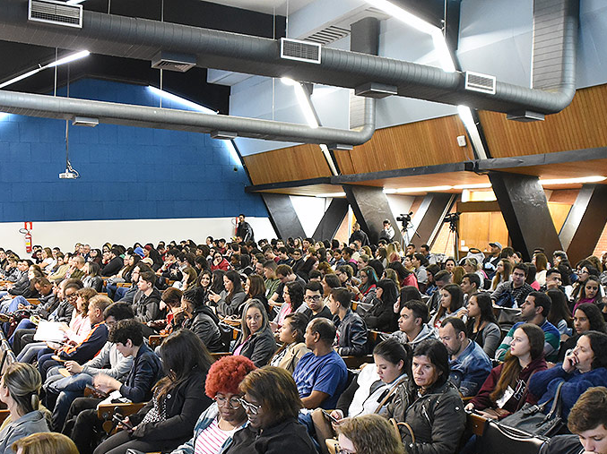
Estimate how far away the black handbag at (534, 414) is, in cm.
337.9
